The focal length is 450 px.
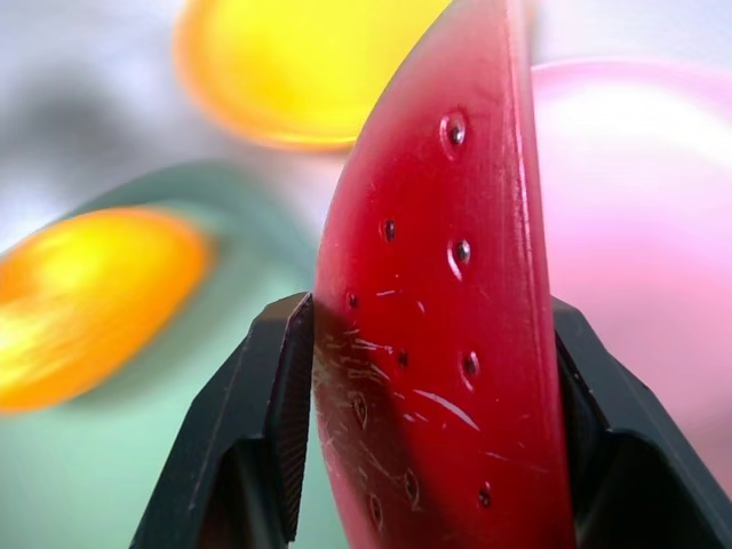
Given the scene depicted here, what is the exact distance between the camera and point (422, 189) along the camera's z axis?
0.247 feet

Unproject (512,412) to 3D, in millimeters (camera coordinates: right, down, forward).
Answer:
(21, 19, 63)

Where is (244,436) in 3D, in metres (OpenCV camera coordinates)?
(-0.016, 0.022, 0.061)

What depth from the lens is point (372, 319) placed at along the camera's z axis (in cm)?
8.6

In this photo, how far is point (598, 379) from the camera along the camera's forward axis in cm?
6.6

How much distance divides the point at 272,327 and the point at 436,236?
0.032 meters

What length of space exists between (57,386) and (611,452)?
176 mm

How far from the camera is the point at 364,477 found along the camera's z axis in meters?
0.091

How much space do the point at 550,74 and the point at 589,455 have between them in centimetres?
20.7

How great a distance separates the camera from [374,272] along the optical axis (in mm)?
85

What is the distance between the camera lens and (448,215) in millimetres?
70

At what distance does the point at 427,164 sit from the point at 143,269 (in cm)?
12.8

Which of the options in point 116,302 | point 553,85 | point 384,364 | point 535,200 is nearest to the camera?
point 535,200

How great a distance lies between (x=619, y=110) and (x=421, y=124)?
0.182 meters

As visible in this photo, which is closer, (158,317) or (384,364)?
(384,364)

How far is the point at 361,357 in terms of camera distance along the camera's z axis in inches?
3.50

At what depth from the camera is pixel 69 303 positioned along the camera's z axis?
6.23 inches

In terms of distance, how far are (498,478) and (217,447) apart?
4.0 centimetres

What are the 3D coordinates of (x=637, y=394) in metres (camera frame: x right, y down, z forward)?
(0.040, 0.017, 0.064)

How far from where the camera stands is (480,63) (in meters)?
0.066

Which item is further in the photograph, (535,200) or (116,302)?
(116,302)

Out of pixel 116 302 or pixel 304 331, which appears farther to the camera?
pixel 116 302

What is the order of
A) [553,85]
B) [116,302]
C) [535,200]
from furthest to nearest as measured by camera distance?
[553,85] → [116,302] → [535,200]
